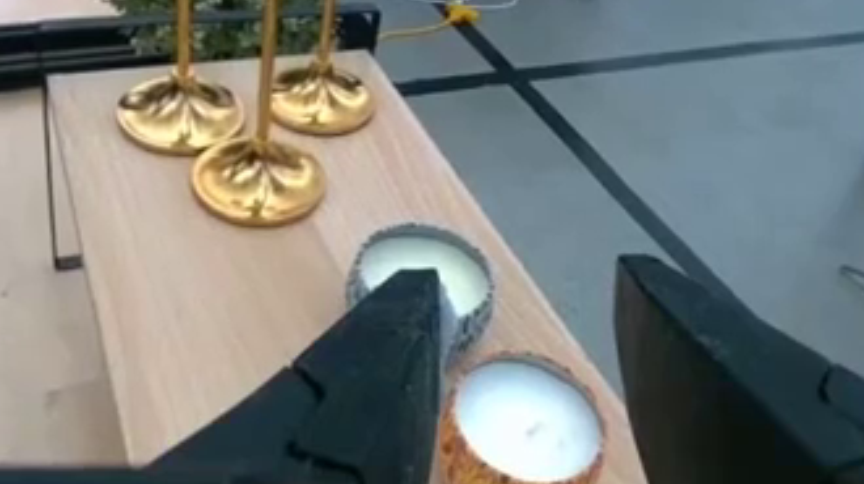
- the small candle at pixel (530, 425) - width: 2 inches
